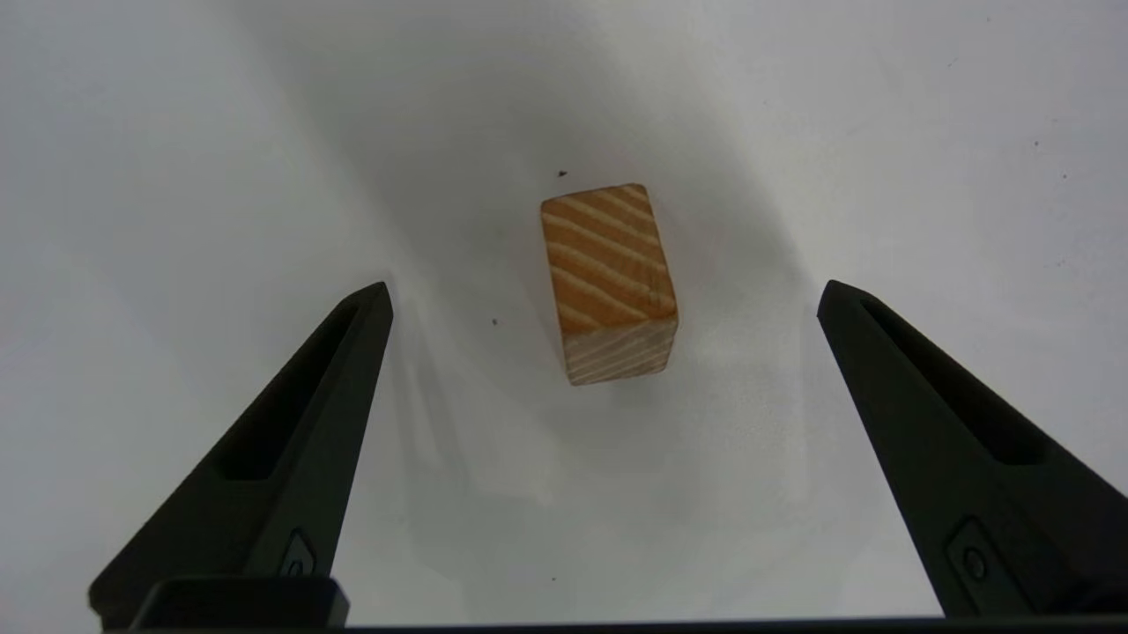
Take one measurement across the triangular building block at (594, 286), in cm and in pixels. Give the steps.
True size: about 2.5 cm
Edges: (553, 293), (670, 274)
Size in pixels = sqrt((670 - 553)^2 + (293 - 274)^2) = 119 px
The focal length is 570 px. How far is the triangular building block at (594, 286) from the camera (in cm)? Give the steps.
Distance = focal length * true size / size in pixels = 570 * 2.5 / 119 = 12.0 cm
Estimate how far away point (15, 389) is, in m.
0.14
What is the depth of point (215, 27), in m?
0.11
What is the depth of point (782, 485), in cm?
16.4
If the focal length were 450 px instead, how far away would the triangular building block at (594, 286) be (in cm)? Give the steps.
Distance = focal length * true size / size in pixels = 450 * 2.5 / 119 = 9.5 cm
